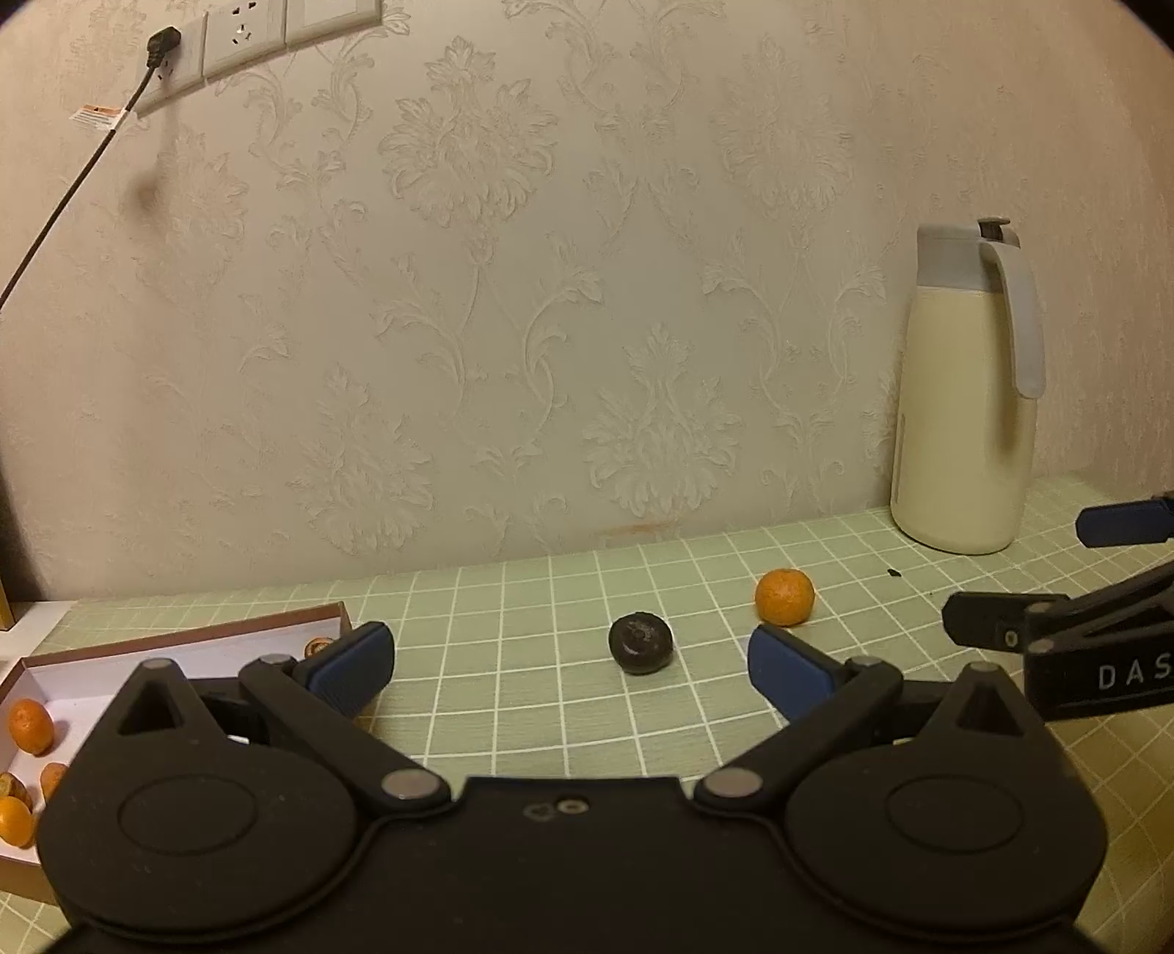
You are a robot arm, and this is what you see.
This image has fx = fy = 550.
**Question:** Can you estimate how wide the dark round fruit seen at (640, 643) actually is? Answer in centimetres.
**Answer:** 3.9

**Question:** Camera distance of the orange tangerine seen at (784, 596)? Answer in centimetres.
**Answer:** 33.1

